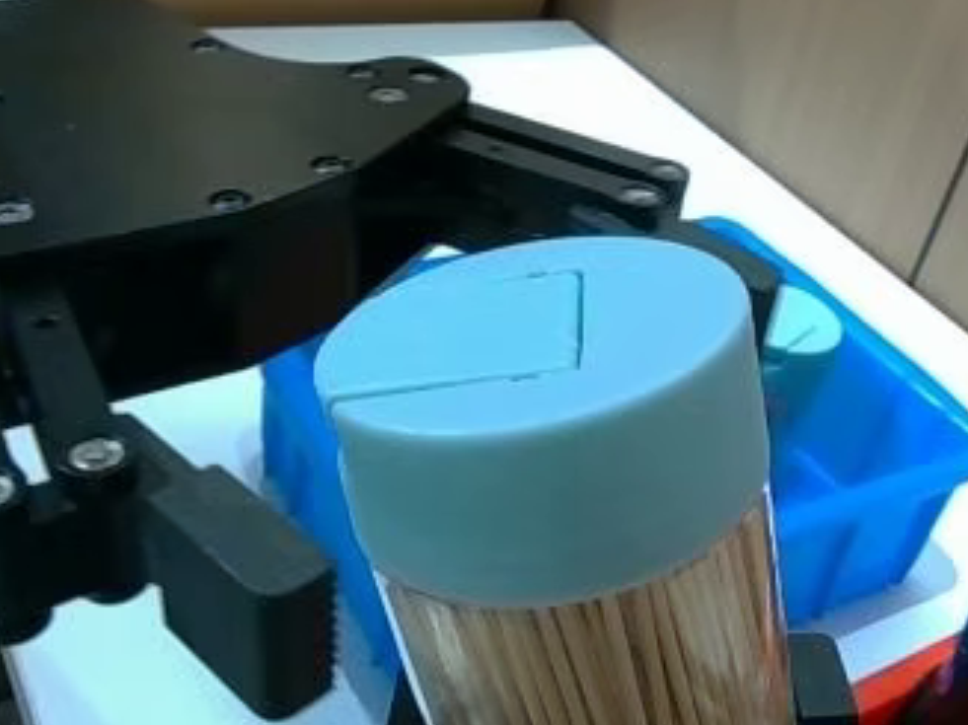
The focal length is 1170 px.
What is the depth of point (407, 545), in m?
0.12
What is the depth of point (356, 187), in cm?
16.1
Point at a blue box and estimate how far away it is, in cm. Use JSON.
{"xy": [871, 454], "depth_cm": 48.0}
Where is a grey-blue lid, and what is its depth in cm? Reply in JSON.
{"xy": [543, 403], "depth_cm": 10.7}
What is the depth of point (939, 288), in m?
0.66
